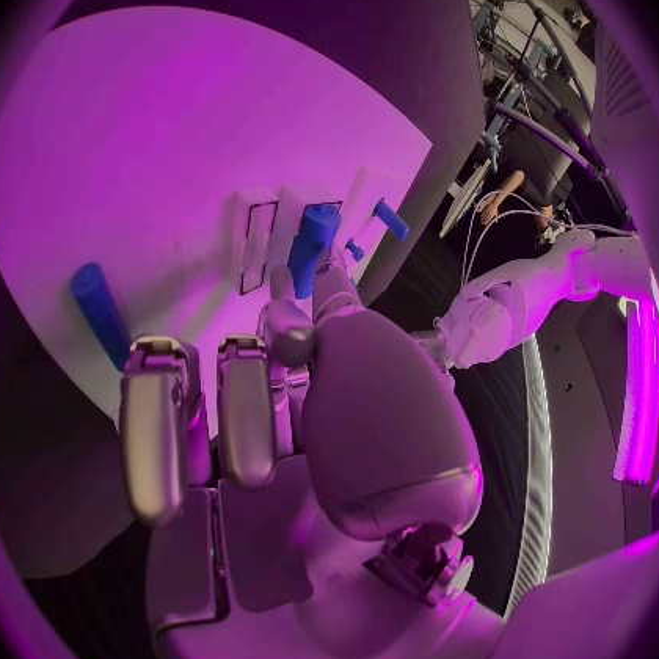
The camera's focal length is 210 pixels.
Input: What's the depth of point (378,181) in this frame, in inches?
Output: 7.5 inches.
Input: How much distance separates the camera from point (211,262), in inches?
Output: 4.3 inches.
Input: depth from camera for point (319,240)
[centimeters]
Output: 12.7 centimeters.
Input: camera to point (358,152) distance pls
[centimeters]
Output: 14.5 centimeters.
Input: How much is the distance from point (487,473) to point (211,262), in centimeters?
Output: 160.6 centimeters.
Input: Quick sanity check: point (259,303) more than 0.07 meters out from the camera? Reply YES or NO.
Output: YES.
